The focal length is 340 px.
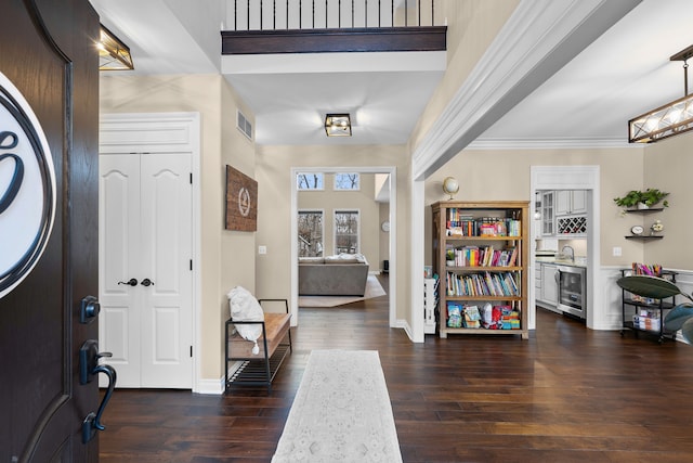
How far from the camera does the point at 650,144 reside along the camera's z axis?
4648 mm

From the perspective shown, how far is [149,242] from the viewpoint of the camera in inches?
111

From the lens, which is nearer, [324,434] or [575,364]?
[324,434]

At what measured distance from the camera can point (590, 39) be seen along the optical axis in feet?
4.11

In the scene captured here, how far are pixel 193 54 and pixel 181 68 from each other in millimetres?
276

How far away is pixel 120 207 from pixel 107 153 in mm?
470

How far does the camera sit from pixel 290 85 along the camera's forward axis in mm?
3084

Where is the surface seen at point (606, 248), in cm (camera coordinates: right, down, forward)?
(367, 24, 476)

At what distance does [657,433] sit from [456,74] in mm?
2866

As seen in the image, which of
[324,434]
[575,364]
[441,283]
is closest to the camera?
[324,434]

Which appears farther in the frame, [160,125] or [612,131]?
[612,131]

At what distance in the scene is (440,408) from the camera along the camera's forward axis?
2.58m

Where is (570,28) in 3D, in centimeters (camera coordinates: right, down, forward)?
(81, -73, 122)

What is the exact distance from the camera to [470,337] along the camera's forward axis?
172 inches

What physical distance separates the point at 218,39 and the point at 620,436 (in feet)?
13.7

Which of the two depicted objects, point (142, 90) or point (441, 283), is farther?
point (441, 283)

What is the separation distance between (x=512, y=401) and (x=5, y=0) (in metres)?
3.37

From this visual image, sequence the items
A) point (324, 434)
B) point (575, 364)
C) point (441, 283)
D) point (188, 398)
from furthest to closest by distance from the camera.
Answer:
point (441, 283)
point (575, 364)
point (188, 398)
point (324, 434)

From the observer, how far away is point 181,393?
2.83m

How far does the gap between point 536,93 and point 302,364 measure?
3.55 metres

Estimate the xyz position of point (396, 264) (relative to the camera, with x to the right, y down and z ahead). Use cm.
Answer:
(72, 47, 487)

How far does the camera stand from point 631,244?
4738mm

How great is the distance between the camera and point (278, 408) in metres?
2.58
